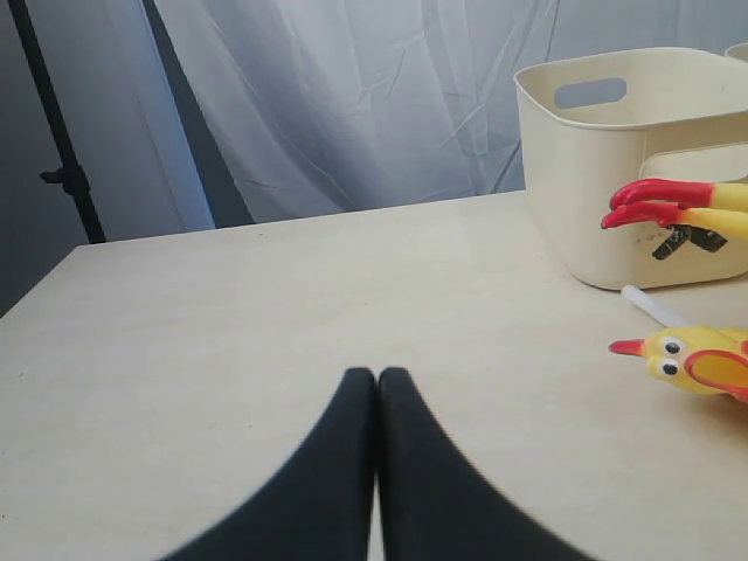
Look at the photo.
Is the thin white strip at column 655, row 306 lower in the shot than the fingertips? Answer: No.
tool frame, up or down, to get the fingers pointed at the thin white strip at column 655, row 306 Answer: It's down.
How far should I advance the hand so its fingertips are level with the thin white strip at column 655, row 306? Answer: The thin white strip at column 655, row 306: 11.9in.
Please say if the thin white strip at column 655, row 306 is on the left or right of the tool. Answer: Right, no doubt.
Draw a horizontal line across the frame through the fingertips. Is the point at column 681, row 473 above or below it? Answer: In the frame, the point at column 681, row 473 is below the fingertips.
